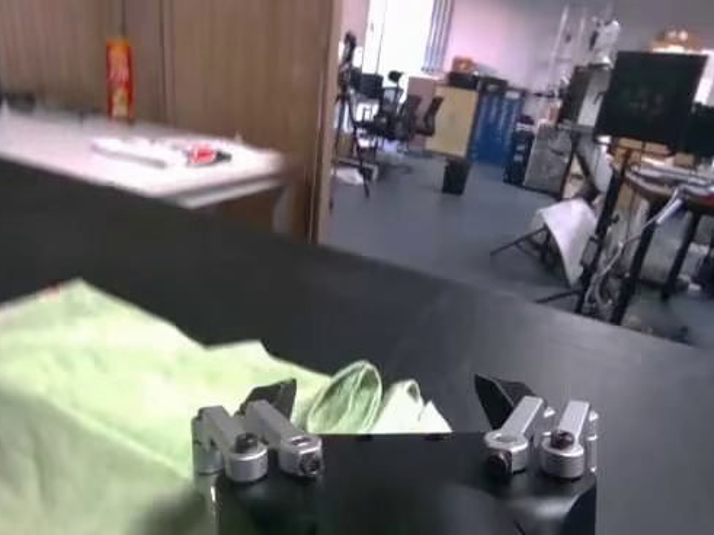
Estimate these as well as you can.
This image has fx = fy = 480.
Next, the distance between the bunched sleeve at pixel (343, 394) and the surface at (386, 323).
15cm
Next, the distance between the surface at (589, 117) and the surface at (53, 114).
252cm
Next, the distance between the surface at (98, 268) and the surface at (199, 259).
9cm
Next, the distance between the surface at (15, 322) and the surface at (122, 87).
121cm
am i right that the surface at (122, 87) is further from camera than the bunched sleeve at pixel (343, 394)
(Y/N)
Y
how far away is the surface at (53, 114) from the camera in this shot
125cm
